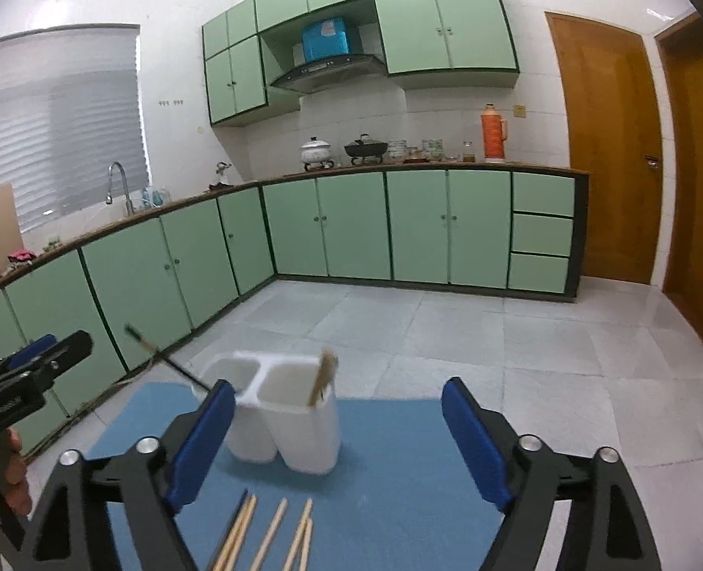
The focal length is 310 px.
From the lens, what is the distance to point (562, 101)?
1464 mm

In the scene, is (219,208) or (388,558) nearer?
(388,558)

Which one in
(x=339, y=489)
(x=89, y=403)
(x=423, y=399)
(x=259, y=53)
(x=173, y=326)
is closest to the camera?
(x=339, y=489)

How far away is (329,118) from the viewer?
2223mm

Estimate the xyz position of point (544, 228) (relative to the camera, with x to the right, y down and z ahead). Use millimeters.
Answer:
(1078, -327, 1443)

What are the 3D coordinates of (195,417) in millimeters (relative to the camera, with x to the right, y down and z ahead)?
(-49, 41, 82)

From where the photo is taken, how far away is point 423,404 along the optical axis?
398 millimetres

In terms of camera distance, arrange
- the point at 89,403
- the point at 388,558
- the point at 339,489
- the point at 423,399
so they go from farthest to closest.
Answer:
the point at 89,403 > the point at 423,399 > the point at 339,489 > the point at 388,558

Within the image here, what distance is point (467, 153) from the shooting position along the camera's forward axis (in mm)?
1551

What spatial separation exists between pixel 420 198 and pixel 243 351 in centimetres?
128.1

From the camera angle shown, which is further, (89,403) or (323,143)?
(323,143)

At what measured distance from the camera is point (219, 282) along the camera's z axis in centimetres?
180.4

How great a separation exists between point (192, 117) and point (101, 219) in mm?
1144

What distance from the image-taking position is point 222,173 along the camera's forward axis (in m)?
2.259

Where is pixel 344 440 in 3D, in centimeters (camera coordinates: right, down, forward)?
(-0.7, 19.5, 35.1)

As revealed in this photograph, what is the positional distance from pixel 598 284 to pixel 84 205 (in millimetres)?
3504

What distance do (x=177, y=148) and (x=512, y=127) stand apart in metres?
2.459

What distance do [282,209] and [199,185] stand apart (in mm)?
775

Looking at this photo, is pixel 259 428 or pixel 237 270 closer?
pixel 259 428

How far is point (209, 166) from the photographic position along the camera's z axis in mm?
2241

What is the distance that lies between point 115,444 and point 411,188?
68.52 inches

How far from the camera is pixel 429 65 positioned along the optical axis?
4.603 ft

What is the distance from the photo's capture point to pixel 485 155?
1500 mm
